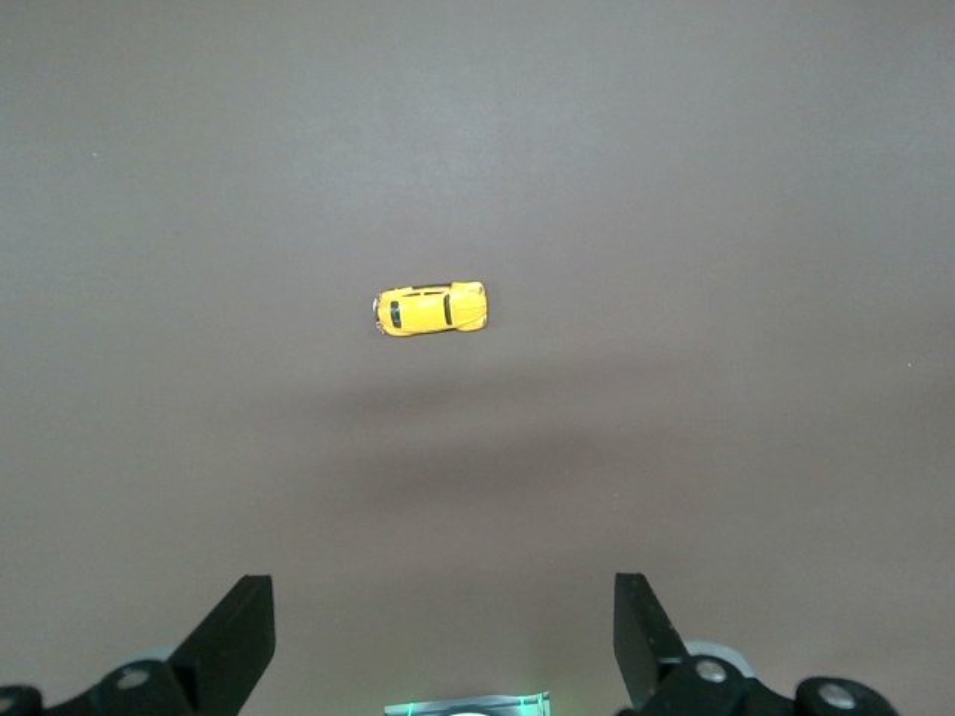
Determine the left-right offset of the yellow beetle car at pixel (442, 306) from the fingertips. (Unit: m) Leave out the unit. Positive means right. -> -0.028
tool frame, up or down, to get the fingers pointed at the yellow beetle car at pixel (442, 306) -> up
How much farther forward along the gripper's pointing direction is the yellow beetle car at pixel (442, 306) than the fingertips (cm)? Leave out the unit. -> 39.7
